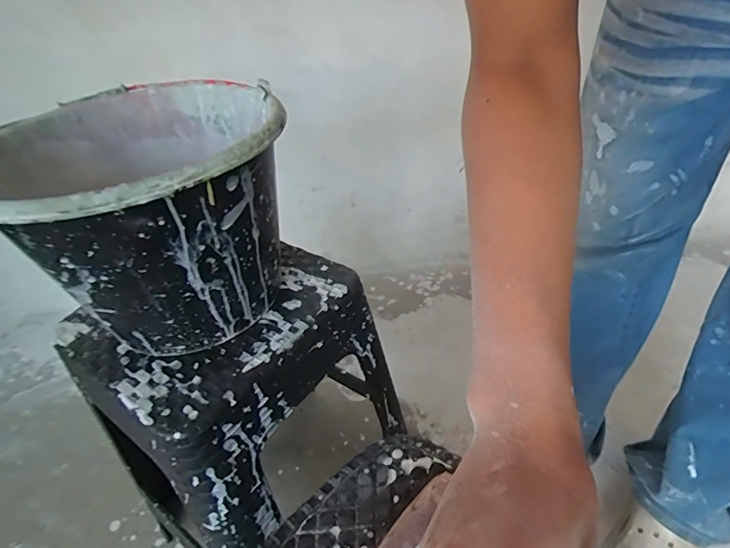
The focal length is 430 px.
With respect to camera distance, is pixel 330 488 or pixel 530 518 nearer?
pixel 530 518

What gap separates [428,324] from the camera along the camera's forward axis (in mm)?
1101

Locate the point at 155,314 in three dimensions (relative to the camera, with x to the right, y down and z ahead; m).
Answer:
(-0.191, 0.037, 0.402)

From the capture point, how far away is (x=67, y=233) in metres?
0.322

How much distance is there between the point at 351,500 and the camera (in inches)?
12.61

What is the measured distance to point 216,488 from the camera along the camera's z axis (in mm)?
416

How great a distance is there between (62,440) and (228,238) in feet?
2.847

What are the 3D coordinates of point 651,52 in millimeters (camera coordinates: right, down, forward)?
(278, -214, 404)

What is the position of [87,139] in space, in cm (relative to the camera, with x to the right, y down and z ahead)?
(-29.5, -14.4, 47.2)

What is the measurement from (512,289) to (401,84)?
86.5cm

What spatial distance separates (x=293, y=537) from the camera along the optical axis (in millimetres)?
305

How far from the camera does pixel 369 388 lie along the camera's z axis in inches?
30.93

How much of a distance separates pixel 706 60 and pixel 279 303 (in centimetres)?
48.9

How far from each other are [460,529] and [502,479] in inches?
1.15

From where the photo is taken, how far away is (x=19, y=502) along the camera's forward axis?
2.658 feet

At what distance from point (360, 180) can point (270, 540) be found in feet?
2.659

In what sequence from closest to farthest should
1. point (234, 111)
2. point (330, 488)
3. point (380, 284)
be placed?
point (330, 488), point (234, 111), point (380, 284)

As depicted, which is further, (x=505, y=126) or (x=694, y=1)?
(x=694, y=1)

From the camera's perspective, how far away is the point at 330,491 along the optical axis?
0.325 m

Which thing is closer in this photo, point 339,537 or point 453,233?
point 339,537

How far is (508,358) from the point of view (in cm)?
23.3

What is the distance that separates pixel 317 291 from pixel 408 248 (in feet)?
2.269

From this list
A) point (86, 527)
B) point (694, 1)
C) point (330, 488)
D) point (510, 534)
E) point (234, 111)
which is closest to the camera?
point (510, 534)
